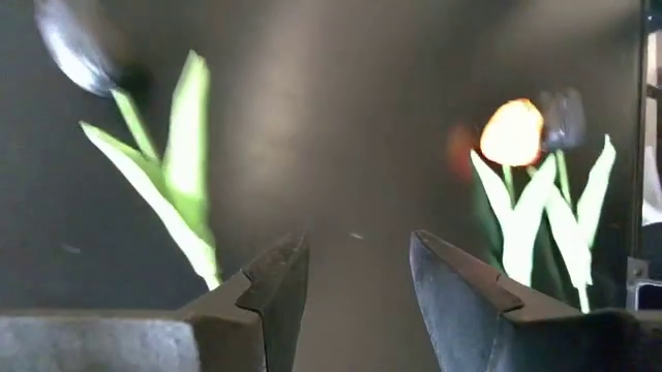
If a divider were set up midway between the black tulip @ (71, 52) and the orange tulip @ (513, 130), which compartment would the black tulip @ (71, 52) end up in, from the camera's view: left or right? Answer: left
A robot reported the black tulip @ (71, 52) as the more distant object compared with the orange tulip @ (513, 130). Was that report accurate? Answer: no
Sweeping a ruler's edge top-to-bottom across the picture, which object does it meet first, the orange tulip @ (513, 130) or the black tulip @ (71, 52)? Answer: the black tulip
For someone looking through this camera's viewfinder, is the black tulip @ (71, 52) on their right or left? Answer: left
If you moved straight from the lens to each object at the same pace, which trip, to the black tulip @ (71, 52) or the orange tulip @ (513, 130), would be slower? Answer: the orange tulip
